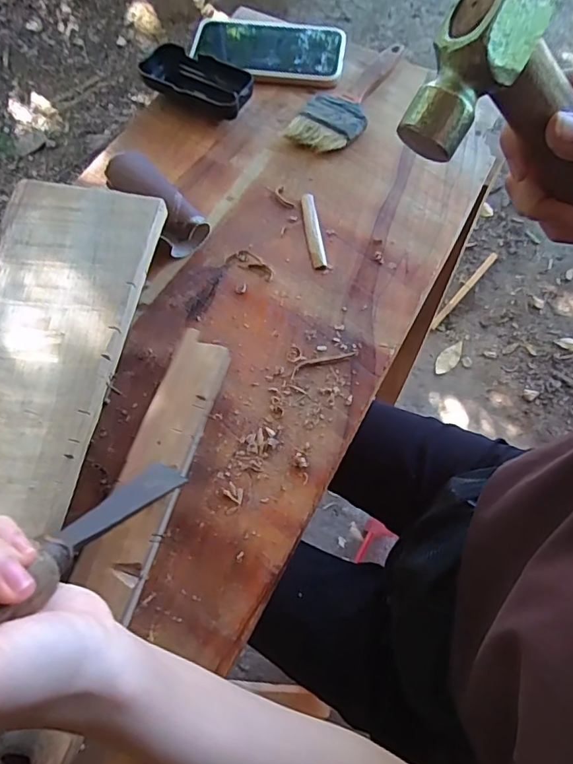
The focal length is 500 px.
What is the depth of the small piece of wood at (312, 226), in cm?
42.8
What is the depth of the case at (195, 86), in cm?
48.6
